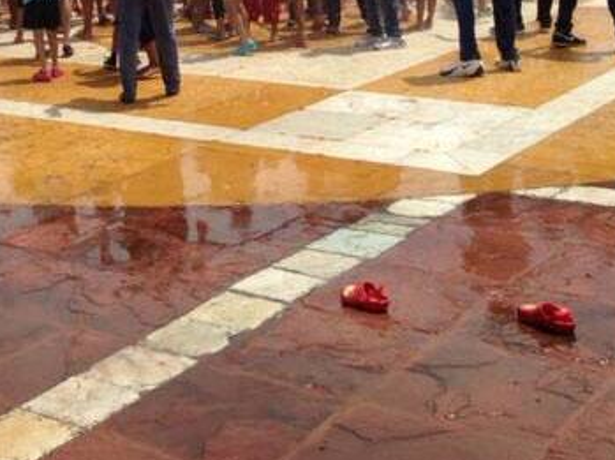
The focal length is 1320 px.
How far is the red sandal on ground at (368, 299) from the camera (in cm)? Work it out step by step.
Edges: (340, 293), (389, 300)
Actual size ≈ 18.8 cm
Size in pixels = sqrt((389 - 340)^2 + (300 - 293)^2) = 49 px
Distance from the camera = focal length * actual size / size in pixels = 1320 * 18.8 / 49 = 506.4 cm
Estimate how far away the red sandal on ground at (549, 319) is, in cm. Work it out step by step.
Edges: (516, 310), (576, 324)
Actual size ≈ 22.2 cm
Size in pixels = sqrt((576 - 516)^2 + (324 - 310)^2) = 62 px
Distance from the camera = focal length * actual size / size in pixels = 1320 * 22.2 / 62 = 472.6 cm
